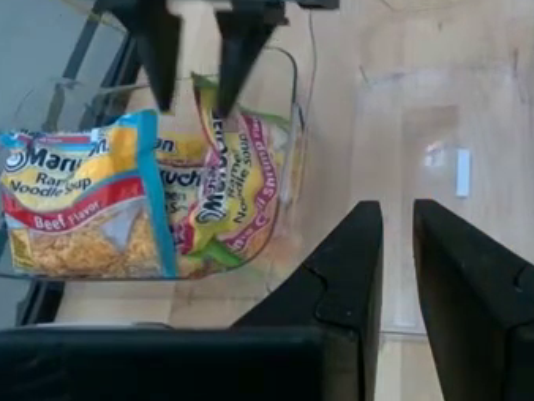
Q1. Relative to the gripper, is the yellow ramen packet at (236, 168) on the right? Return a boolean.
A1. false

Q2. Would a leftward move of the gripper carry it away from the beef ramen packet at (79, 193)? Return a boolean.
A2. false

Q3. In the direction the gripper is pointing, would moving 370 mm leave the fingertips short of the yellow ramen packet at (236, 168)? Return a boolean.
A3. false

